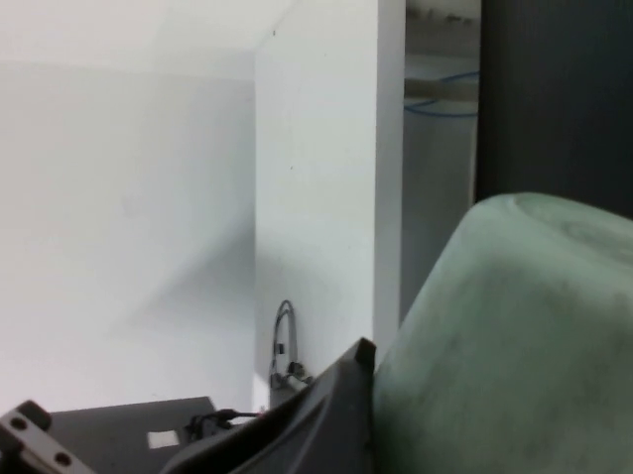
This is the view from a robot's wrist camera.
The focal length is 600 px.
Of the spot at (443, 85) and the spot at (177, 298), the one nearer the lens is the spot at (443, 85).
Looking through the camera, the spot at (597, 197) is about 17 inches away.
The z-distance from the camera to the spot at (370, 94) is 23 inches.
